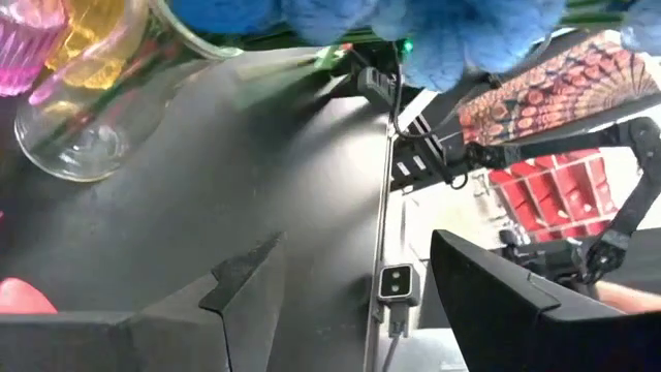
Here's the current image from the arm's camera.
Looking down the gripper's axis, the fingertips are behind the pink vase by 7.6 centimetres.
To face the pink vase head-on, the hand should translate 15.0 centimetres to the left and 7.7 centimetres up.
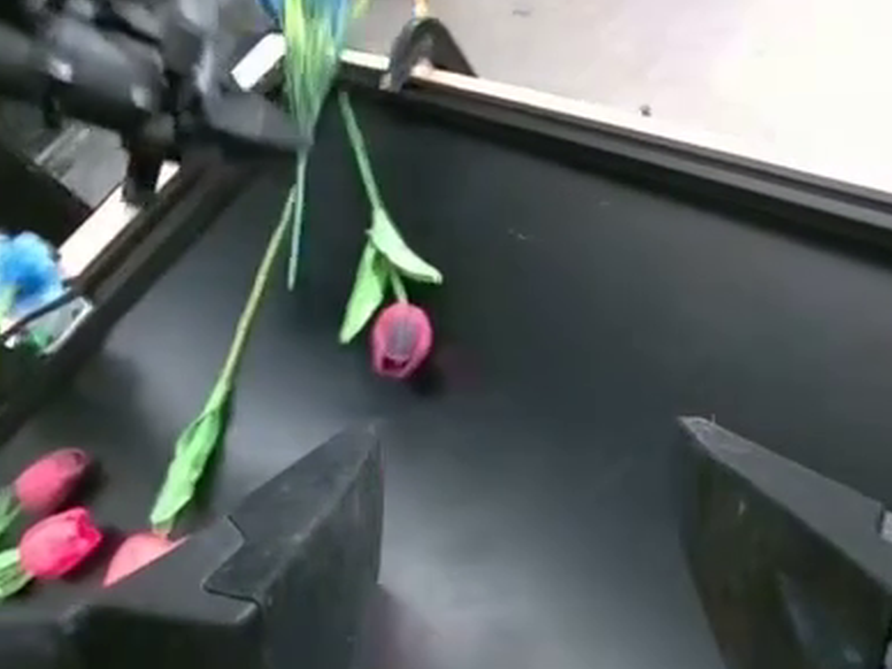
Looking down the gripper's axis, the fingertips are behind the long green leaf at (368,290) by 36.2 centimetres.
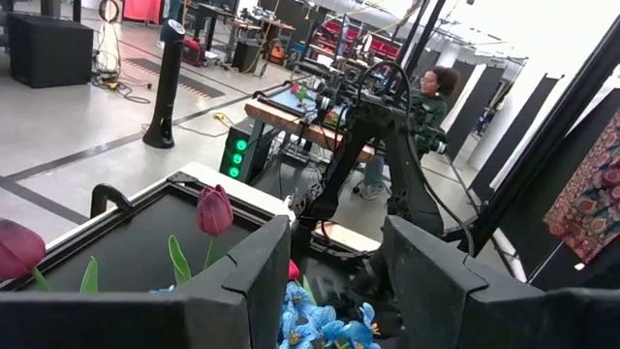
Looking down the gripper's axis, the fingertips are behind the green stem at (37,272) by 11.2 centimetres.
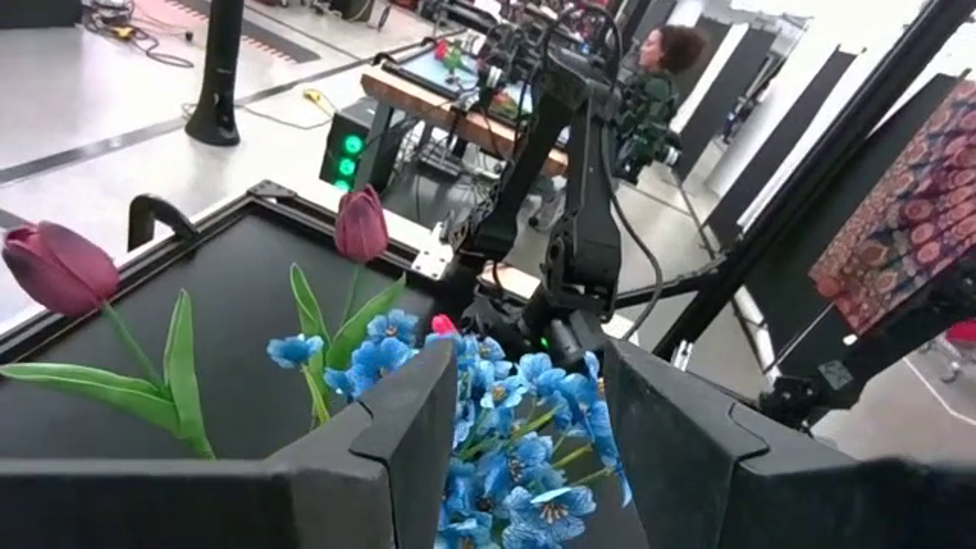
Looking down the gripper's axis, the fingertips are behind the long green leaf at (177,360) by 16.6 centimetres.
